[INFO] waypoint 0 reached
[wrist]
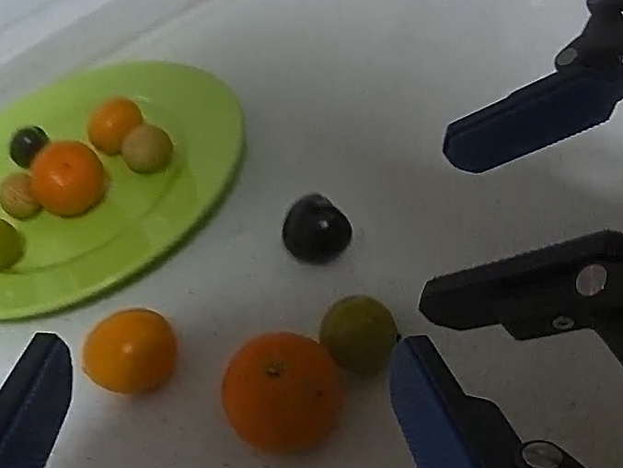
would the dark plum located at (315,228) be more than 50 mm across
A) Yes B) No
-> B)
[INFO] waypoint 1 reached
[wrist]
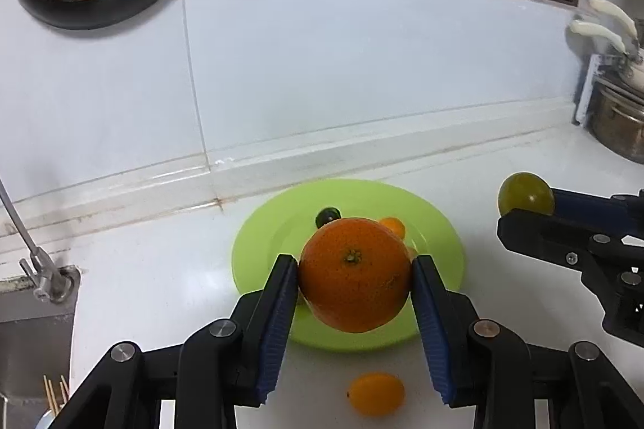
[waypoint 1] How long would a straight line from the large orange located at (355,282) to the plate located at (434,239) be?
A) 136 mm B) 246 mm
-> B)
